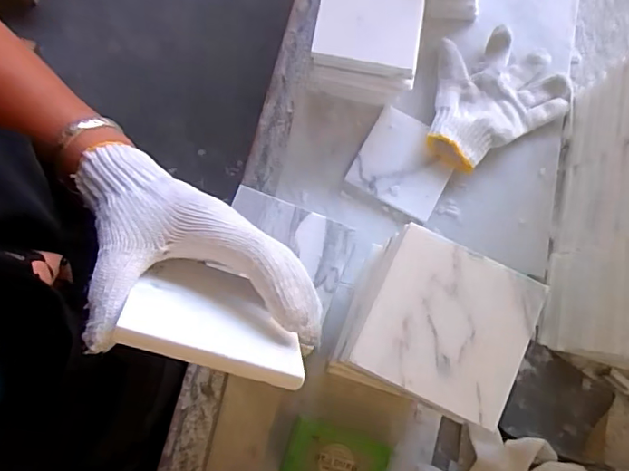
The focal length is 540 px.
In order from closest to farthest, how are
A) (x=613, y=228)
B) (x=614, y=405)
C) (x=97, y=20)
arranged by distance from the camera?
(x=613, y=228), (x=614, y=405), (x=97, y=20)

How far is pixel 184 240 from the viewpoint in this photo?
1.027 feet

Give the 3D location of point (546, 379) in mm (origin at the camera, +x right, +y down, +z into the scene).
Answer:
(249, 155, 580)

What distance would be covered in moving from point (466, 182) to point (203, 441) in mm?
395

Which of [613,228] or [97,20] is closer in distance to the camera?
[613,228]

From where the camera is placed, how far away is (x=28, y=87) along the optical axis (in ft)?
1.206

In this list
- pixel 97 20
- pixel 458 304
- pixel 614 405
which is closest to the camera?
pixel 458 304

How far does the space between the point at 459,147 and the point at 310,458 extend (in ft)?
1.162

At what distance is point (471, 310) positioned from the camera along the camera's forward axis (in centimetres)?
35.3

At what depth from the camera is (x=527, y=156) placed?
62.0 cm

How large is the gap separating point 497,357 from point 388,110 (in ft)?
1.120

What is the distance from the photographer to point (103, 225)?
0.318 meters

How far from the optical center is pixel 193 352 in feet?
0.906

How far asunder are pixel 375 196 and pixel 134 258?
1.120 feet

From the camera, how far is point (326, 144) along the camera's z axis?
0.611 metres

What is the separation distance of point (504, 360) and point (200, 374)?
0.329m

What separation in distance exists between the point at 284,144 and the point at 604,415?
45.5 centimetres

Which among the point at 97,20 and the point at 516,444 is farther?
the point at 97,20

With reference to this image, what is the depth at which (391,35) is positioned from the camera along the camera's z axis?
1.718 ft

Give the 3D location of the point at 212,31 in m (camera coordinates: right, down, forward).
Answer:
(-0.306, -0.613, 1.627)

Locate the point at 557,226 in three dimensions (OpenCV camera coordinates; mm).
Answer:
(278, -10, 620)

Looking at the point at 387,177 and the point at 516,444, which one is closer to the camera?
the point at 516,444

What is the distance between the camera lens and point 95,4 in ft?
5.073
